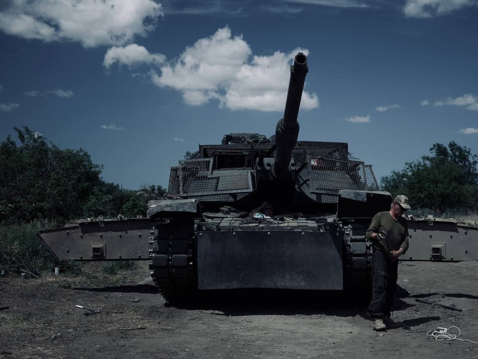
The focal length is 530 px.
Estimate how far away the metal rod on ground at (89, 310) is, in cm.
657.0
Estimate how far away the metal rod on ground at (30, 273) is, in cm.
900.8
